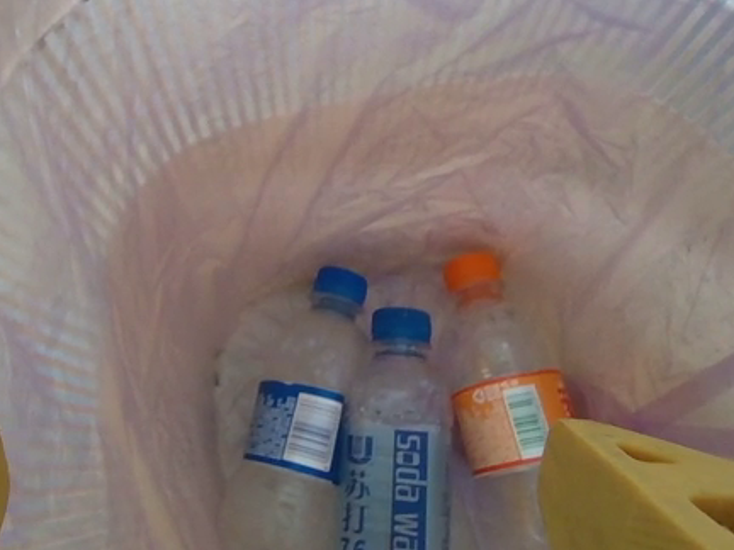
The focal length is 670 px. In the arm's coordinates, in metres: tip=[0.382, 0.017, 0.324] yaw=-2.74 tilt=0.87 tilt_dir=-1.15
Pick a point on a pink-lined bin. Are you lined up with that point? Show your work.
Pink-lined bin: at (36, 233)
Where the gripper would land if lowered vertically: (286, 479)
Gap right in the picture ≈ -0.061 m
Gap up in the picture ≈ 0.055 m
Picture right, in the arm's axes = (cos(yaw), sin(yaw)) = (cos(-2.74), sin(-2.74)) = (-0.920, -0.391)
Picture up, in the arm's axes = (-sin(yaw), cos(yaw)) = (0.391, -0.920)
Move = gap right * picture right + gap up * picture up = -0.061 * (-0.920, -0.391) + 0.055 * (0.391, -0.920) = (0.078, -0.027) m
Goal = tip + move = (0.382, 0.017) + (0.078, -0.027) = (0.460, -0.010) m
Length of the move = sqrt(0.078^2 + (-0.027)^2) = 0.083 m
Lined up (within 0.02 m)? 0.083 >= 0.02, so no
